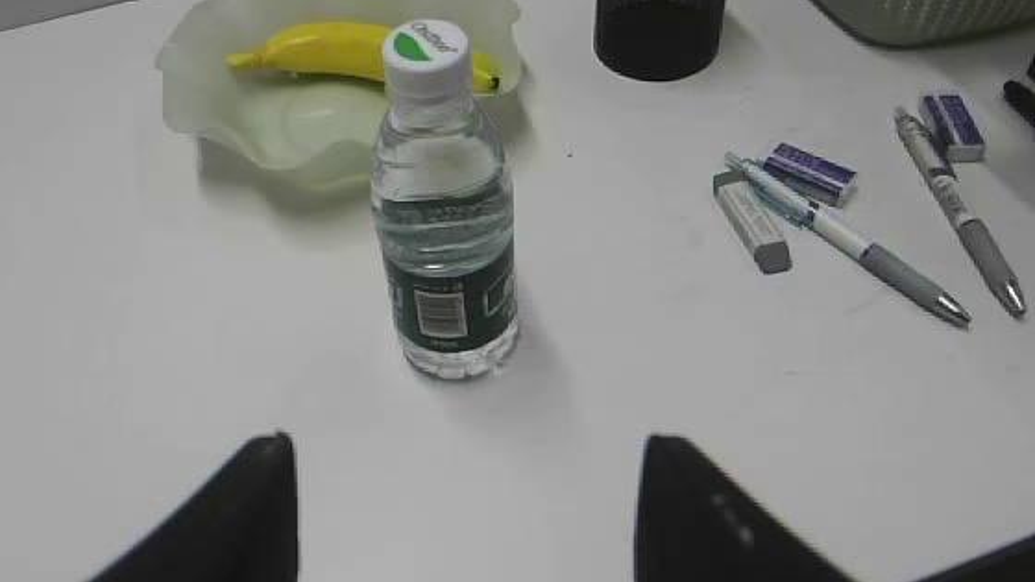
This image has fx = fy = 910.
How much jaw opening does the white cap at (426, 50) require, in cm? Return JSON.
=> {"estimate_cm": 2.9}
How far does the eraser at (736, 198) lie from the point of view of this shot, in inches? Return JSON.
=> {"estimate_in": 19.1}
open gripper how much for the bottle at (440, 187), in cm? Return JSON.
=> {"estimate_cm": 5.4}
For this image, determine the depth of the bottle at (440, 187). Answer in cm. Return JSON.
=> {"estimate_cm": 33.6}
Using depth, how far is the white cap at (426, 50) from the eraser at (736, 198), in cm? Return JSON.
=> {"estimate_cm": 23.9}
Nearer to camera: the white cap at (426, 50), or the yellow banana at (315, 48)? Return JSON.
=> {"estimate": "white cap"}
